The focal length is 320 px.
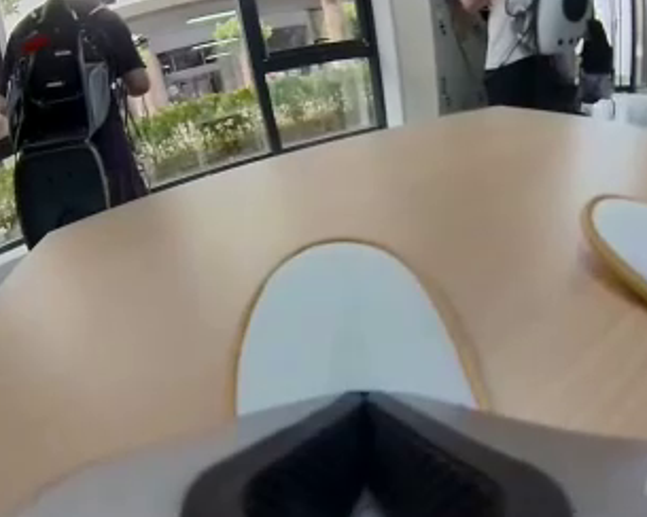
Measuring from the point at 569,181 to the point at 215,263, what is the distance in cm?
35.0

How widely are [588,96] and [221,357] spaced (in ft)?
12.220

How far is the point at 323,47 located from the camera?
76.99 inches

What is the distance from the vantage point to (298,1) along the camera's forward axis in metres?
1.771

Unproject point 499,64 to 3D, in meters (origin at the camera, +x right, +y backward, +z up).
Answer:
(0.867, -1.279, 0.961)

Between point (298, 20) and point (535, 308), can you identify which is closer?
point (535, 308)

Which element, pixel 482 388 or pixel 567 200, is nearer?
pixel 482 388

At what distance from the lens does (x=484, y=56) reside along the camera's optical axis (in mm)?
1630

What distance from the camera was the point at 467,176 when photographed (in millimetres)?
323

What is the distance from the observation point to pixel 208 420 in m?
0.144

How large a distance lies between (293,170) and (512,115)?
479mm

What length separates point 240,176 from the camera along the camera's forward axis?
1.629 ft

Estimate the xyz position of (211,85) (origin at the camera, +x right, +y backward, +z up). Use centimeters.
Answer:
(-76.0, -188.9, 113.4)

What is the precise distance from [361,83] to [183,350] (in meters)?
2.475

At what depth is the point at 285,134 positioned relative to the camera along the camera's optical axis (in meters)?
2.183

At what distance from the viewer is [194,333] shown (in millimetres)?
192

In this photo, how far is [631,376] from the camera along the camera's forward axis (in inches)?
3.91

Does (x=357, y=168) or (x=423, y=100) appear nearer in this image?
(x=357, y=168)

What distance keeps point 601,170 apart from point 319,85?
7.216ft

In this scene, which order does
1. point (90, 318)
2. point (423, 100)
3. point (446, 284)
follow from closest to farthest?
point (446, 284)
point (90, 318)
point (423, 100)

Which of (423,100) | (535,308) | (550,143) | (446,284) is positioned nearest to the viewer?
(535,308)

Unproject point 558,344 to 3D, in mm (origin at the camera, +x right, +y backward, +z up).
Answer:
(110, -126, -42)

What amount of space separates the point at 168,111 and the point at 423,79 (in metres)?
1.657
